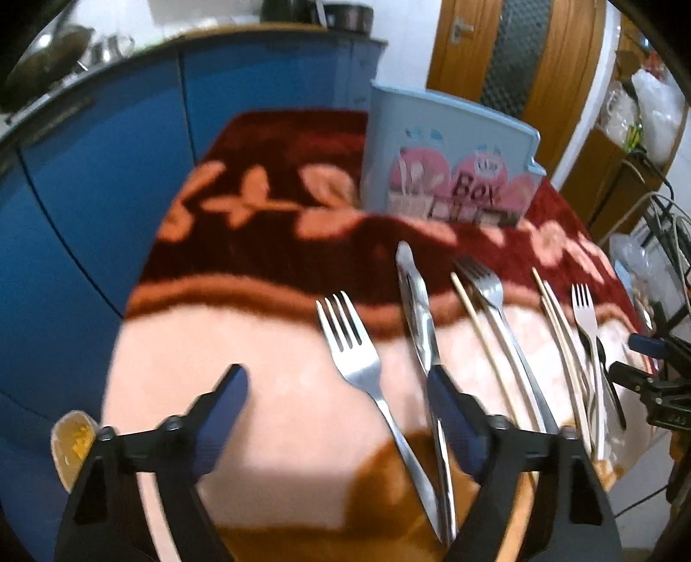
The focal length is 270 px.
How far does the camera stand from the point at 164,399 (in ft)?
0.392

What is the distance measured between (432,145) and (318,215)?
0.355 ft

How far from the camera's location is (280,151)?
0.280 m

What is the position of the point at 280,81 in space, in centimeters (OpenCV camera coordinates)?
(-18.7, -67.1, 62.4)

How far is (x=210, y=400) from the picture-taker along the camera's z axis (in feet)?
0.266

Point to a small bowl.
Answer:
[74, 437]

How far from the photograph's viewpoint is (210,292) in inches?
6.42

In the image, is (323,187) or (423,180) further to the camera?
(323,187)

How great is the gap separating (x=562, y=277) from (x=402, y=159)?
0.659 ft

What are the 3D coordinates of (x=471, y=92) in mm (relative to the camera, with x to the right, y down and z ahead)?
(705, -1087, 985)

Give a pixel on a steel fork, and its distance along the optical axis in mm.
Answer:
[350,346], 149 mm

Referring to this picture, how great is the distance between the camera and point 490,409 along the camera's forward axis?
131mm

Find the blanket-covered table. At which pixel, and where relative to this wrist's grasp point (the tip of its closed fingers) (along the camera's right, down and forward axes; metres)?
(259,329), offset (-0.047, -0.015, 0.021)

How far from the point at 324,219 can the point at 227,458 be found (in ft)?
0.587

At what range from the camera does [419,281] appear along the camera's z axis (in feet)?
0.562

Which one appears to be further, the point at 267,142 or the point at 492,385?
the point at 267,142

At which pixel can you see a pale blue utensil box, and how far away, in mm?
[449,173], 191 mm

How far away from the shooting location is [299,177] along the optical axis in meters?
0.252

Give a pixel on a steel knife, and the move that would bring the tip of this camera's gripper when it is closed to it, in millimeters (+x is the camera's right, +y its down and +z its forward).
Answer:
[417,311], offset (48, -25, 30)

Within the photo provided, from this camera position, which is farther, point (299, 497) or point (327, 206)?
point (327, 206)

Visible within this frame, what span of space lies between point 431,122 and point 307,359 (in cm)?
18.6

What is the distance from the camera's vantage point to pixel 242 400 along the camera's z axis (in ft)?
0.341
